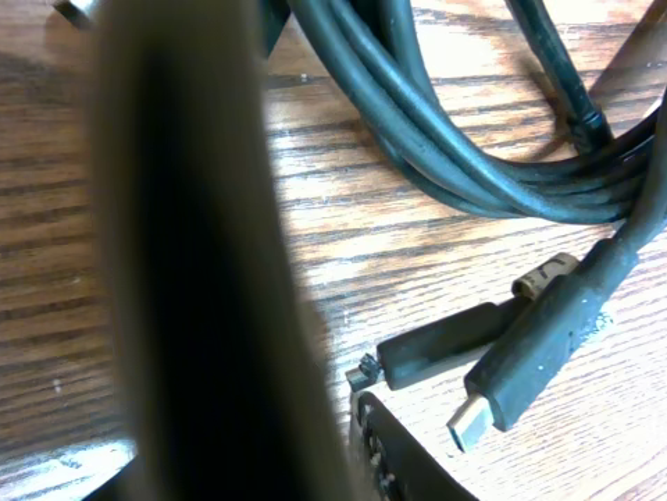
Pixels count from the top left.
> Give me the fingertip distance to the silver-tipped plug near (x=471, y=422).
~38 mm
